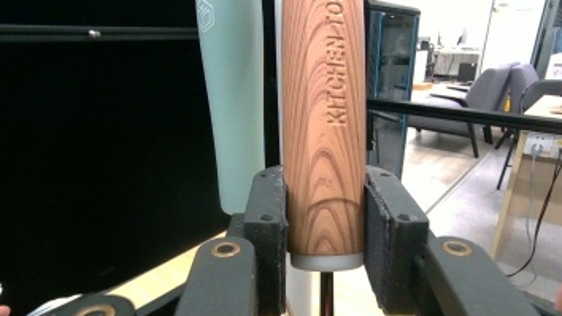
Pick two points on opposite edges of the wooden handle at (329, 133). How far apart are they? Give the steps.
Actual span ≈ 2.2 cm
Opposite edges: (284, 133), (364, 133)
Span in pixels = 364 - 284 = 80 px
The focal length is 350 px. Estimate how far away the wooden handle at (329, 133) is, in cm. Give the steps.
Depth = focal length × actual span / span in pixels = 350 × 2.2 / 80 = 9.6 cm
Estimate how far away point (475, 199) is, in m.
2.328
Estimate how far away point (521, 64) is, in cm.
284.2
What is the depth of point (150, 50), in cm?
108.1
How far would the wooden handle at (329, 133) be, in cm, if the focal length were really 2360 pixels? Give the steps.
Depth = focal length × actual span / span in pixels = 2360 × 2.2 / 80 = 64.9 cm
